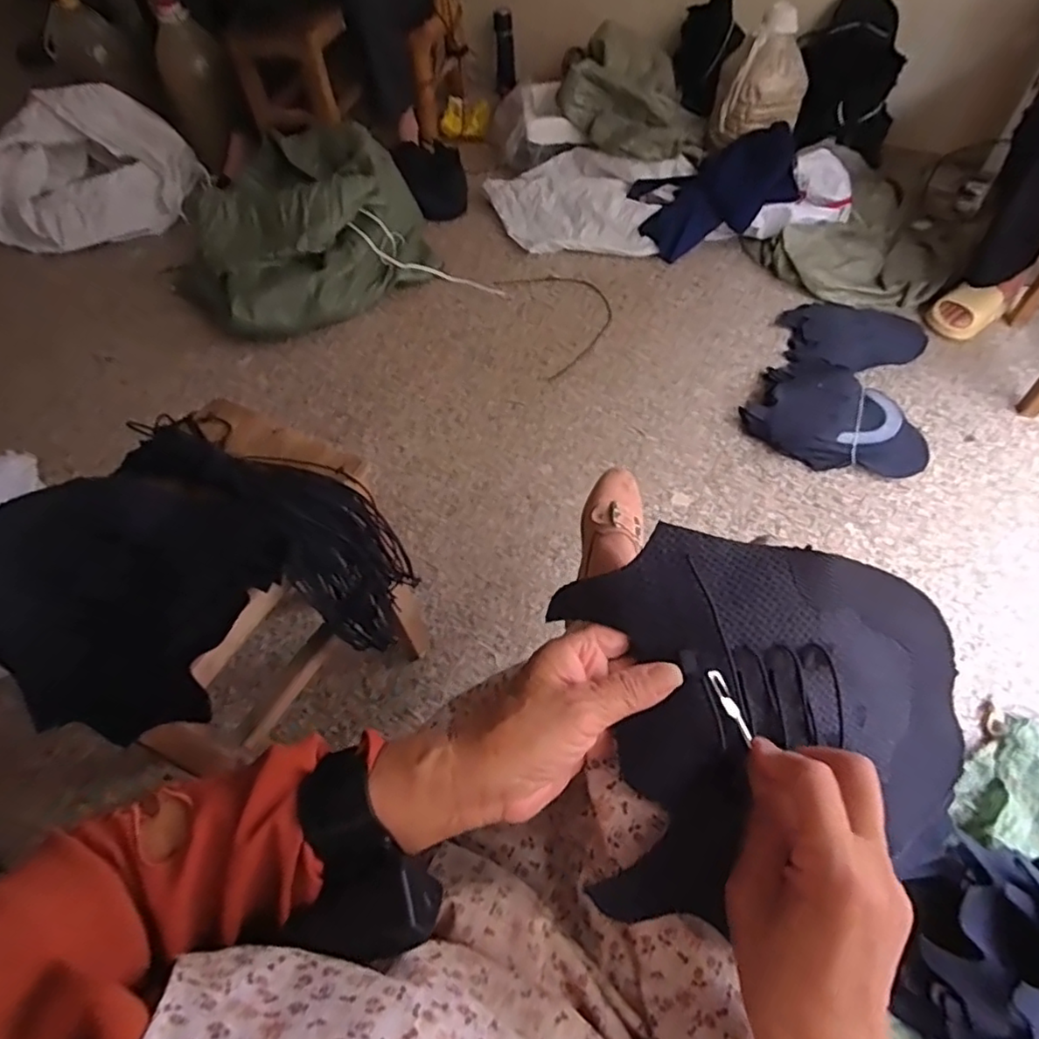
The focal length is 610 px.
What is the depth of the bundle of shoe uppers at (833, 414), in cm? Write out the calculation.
Edge pixels: (763, 380), (929, 460)
Real size ≈ 33.8 cm
Size in pixels = √((929 - 763)² + (460 - 380)²) = 184 px
Distance = focal length × real size / size in pixels = 610 × 33.8 / 184 = 112.1 cm
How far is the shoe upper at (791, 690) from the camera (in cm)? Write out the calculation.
Edge pixels: (547, 619), (946, 622)
Real size ≈ 22.2 cm
Size in pixels = √((946 - 547)² + (622 - 619)²) = 399 px
Distance = focal length × real size / size in pixels = 610 × 22.2 / 399 = 33.9 cm
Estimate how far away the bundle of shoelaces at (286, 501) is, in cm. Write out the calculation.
Edge pixels: (128, 424), (394, 625)
Real size ≈ 35.5 cm
Size in pixels = √((394 - 128)² + (625 - 424)²) = 333 px
Distance = focal length × real size / size in pixels = 610 × 35.5 / 333 = 65.0 cm
